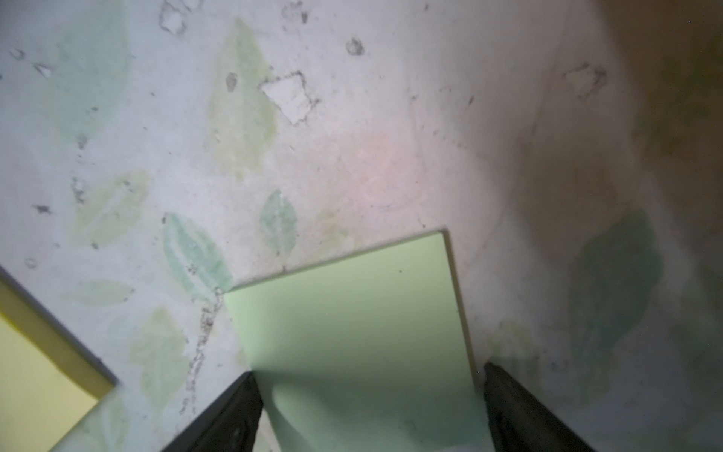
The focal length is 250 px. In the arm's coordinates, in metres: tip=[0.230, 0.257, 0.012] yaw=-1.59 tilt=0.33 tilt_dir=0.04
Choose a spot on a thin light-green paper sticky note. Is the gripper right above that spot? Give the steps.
Thin light-green paper sticky note: at (350, 328)
Where the gripper would land: (378, 378)
Gap right in the picture ~ -0.010 m
Gap up in the picture ~ 0.019 m
Picture right, in the arm's axes = (cos(yaw), sin(yaw)) = (cos(-1.59), sin(-1.59)) = (-0.019, -1.000)
Picture up, in the arm's axes = (-sin(yaw), cos(yaw)) = (1.000, -0.019)
Move = gap right * picture right + gap up * picture up = -0.010 * (-0.019, -1.000) + 0.019 * (1.000, -0.019) = (0.019, 0.010) m
Target = tip + move = (0.230, 0.257) + (0.019, 0.010) = (0.249, 0.267) m
Length of the move = sqrt(0.019**2 + 0.010**2) = 0.021 m
Lined up (within 0.02 m)? 0.021 >= 0.02, so no
